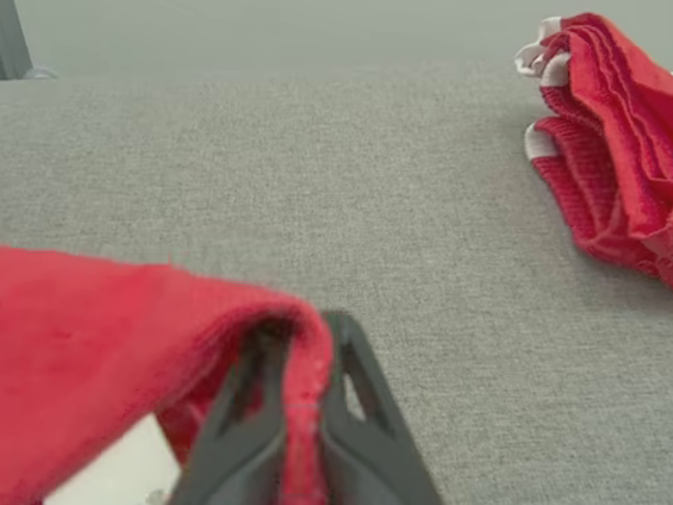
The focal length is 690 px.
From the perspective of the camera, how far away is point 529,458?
207mm

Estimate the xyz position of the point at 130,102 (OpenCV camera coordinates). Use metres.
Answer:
(-0.113, -0.083, 0.376)

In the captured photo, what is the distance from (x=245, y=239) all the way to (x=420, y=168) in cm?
9.5

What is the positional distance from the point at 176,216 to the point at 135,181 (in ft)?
0.115

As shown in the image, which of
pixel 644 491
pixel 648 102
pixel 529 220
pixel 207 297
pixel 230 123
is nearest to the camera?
pixel 207 297

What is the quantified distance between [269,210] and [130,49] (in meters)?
0.479

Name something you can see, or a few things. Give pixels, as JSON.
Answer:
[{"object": "hem", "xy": [300, 409]}]

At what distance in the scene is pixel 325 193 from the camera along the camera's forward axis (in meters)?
0.303

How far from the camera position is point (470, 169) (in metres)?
0.325

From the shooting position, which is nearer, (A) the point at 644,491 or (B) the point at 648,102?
(A) the point at 644,491

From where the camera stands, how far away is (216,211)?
289 millimetres

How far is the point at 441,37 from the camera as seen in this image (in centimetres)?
72.3

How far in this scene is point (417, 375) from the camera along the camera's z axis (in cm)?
22.7

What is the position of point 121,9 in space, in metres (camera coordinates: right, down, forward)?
(-0.210, -0.238, 0.667)

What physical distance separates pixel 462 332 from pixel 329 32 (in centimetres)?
52.7

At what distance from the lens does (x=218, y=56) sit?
0.702m

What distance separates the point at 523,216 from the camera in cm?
29.8

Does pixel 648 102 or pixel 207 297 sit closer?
pixel 207 297
